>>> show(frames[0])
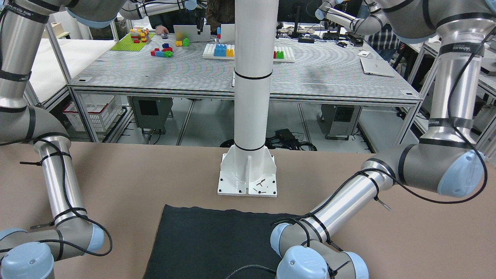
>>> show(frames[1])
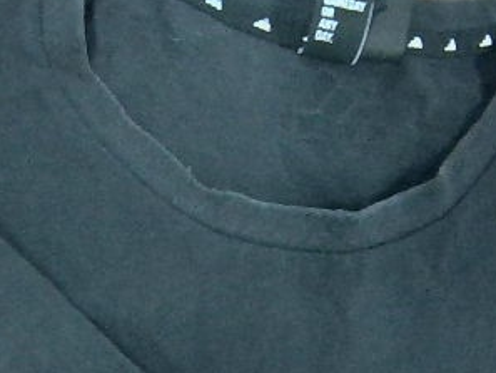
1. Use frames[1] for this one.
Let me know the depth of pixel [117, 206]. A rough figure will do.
27 centimeters
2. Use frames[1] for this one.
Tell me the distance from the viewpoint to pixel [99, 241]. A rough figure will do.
27 centimeters
